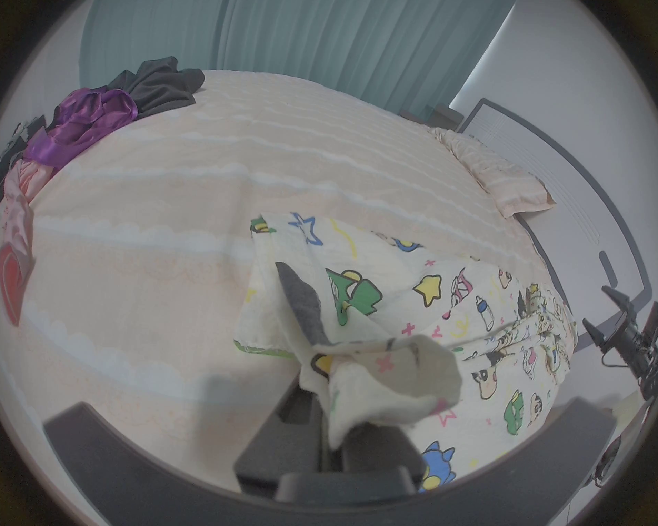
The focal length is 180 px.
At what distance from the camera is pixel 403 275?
140 millimetres

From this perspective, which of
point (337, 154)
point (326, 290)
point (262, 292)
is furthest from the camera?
point (337, 154)

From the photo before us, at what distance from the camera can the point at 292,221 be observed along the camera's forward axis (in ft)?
0.444

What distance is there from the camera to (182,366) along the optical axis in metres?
0.061

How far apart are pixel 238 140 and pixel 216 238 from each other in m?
0.145

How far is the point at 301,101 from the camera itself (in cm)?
35.1

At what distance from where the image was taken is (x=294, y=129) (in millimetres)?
223

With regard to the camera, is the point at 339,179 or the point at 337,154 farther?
the point at 337,154

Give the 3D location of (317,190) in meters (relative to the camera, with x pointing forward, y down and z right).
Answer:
(0.155, -0.066, -0.010)

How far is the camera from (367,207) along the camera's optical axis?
16.5cm

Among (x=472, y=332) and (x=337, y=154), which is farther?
(x=337, y=154)

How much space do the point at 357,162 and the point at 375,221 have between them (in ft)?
0.366

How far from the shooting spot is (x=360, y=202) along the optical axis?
0.166 m

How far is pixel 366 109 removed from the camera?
561 mm

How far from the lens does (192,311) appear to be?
0.246 feet

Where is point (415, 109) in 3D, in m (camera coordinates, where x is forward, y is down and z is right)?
(1.112, -1.291, 0.720)

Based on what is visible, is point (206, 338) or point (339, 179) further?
point (339, 179)

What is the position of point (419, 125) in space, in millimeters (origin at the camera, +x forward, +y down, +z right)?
(824, -812, 535)

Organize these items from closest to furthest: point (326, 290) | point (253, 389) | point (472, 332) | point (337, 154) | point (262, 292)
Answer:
point (253, 389) < point (262, 292) < point (326, 290) < point (472, 332) < point (337, 154)

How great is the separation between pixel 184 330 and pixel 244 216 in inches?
3.13

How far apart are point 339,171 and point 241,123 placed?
0.532 ft

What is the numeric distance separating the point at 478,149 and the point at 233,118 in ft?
3.509

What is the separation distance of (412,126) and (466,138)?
33.9cm
